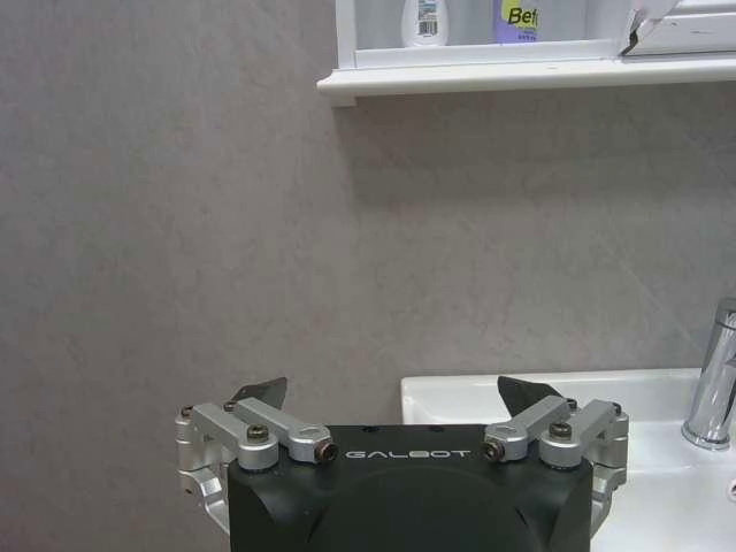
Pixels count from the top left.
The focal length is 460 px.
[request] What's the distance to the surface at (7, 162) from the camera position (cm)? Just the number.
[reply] 57.7
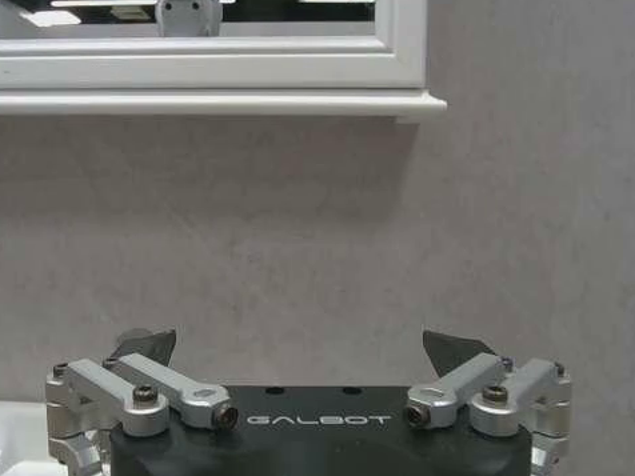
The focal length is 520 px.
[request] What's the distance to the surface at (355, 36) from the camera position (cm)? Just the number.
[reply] 50.2
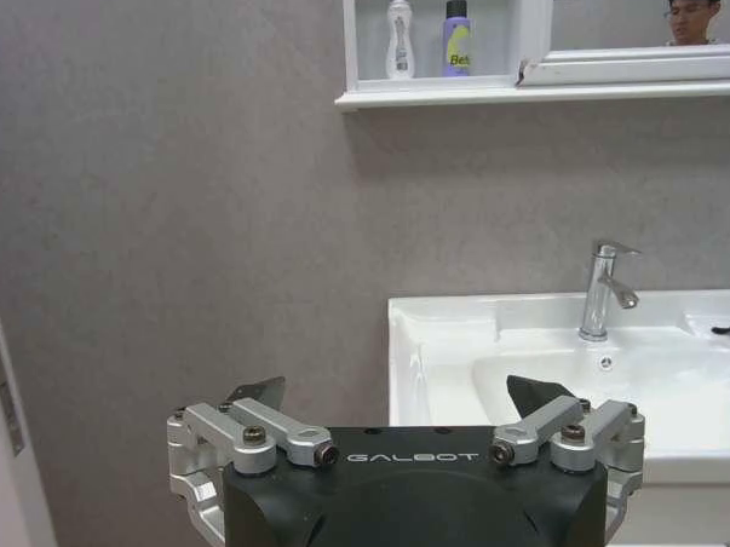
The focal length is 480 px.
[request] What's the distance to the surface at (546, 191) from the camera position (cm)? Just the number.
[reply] 90.3
